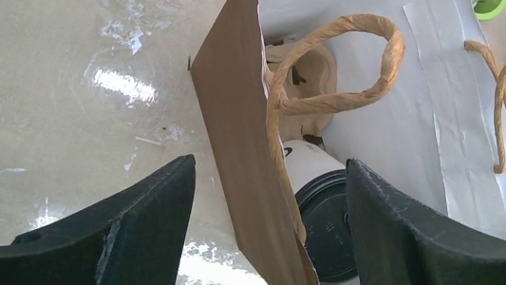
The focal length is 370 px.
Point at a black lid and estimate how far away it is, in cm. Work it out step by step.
Location: (323, 201)
Endpoints: (319, 176), (332, 281)
Apparent size = sqrt((332 - 319)**2 + (281 - 176)**2) = 106 px
Actual size ~ 7.9 cm
Depth = focal length * actual size / apparent size = 370 * 7.9 / 106 = 27.6 cm
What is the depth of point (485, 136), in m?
0.212
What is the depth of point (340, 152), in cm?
36.0
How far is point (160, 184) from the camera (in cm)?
10.8
